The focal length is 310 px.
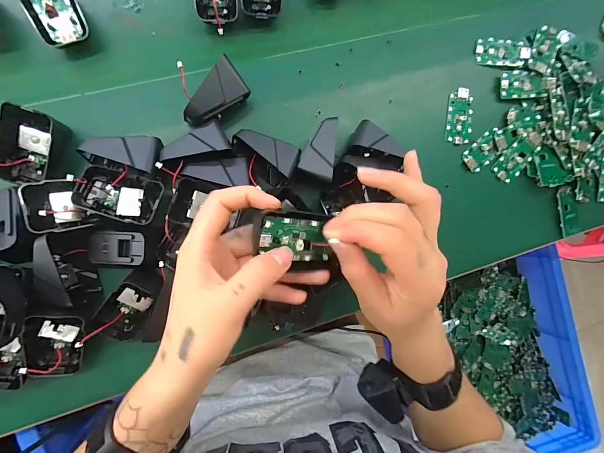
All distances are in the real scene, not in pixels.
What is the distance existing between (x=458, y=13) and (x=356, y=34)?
0.136 metres

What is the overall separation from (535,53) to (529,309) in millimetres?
615

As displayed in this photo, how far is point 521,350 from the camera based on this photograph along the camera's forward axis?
0.730m

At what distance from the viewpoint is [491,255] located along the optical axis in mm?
383

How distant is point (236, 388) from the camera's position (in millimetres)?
346

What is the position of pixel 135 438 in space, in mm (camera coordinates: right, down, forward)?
(-116, 148, 214)

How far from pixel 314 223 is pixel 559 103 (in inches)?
14.45

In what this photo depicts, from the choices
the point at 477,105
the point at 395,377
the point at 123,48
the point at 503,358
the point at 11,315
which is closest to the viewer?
the point at 11,315

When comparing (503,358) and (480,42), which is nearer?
(480,42)

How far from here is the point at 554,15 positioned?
39.9 cm

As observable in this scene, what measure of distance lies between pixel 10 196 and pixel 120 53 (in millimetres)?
180

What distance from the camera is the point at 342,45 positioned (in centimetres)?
35.2

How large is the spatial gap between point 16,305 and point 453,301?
74.7cm

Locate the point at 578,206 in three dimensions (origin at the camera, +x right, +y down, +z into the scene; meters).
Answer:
(0.350, -0.025, 0.387)

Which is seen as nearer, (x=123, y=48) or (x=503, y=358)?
(x=123, y=48)

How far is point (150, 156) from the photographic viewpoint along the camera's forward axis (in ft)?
0.926

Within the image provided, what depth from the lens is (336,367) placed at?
39.0 centimetres

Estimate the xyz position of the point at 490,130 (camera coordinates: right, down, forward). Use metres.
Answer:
(0.228, -0.116, 0.372)

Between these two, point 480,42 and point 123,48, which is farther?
point 480,42

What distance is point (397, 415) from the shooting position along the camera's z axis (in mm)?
306

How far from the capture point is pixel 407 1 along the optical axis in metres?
0.370

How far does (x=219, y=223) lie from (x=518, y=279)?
0.781 meters

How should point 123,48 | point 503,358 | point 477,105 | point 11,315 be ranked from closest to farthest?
point 11,315
point 123,48
point 477,105
point 503,358
